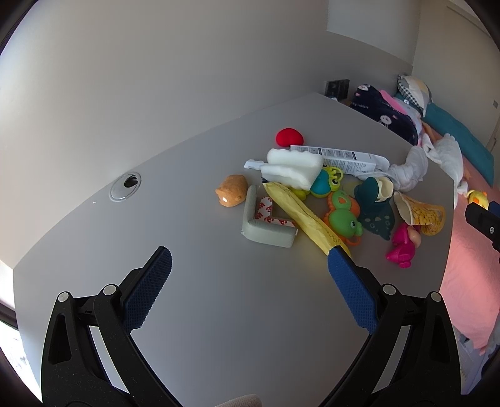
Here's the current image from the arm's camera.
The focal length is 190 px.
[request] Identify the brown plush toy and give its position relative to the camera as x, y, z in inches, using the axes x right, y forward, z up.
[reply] (-0.9, 9.1, 0.3)
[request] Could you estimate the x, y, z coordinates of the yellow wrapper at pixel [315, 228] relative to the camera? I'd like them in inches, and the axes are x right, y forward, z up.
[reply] (2.5, 7.3, -1.1)
